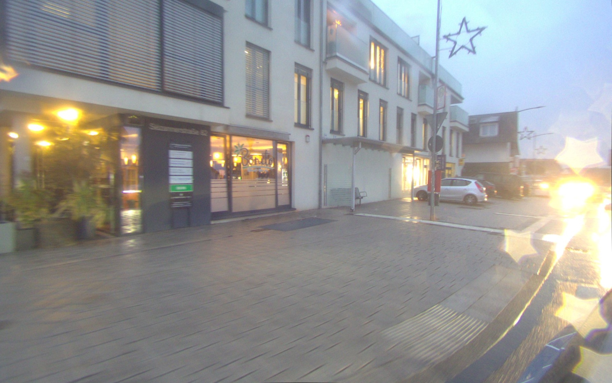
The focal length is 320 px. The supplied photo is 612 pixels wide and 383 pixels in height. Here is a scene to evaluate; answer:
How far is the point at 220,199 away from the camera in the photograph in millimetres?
10165

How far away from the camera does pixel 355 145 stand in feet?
43.3

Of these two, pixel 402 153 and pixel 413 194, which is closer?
pixel 413 194

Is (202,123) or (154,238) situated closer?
(154,238)

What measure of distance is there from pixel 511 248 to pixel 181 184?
8236 millimetres

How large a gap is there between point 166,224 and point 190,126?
272cm

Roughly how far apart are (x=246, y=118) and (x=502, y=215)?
1042 cm

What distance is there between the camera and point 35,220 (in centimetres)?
653

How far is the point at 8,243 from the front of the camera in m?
6.07

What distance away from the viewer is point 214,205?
999 centimetres

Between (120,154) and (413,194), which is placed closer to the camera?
(120,154)

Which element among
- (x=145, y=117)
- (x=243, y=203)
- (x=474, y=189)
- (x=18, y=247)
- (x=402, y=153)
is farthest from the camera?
(x=402, y=153)

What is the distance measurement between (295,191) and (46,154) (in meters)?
7.85

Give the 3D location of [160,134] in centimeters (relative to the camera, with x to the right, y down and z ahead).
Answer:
(-376, -137, 841)

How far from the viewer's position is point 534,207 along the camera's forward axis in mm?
17610

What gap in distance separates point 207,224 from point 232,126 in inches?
118

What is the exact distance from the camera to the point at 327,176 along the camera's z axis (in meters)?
14.3

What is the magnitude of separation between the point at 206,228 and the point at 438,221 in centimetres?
742

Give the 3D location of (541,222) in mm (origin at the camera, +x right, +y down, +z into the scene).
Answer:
(8210, 1145, 10830)

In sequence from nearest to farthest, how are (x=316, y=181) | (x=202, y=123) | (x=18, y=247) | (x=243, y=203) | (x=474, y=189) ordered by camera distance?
(x=18, y=247), (x=202, y=123), (x=243, y=203), (x=316, y=181), (x=474, y=189)

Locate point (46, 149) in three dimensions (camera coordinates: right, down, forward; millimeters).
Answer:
(-6364, -928, 7892)

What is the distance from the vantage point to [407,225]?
375 inches

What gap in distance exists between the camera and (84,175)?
7.61 metres
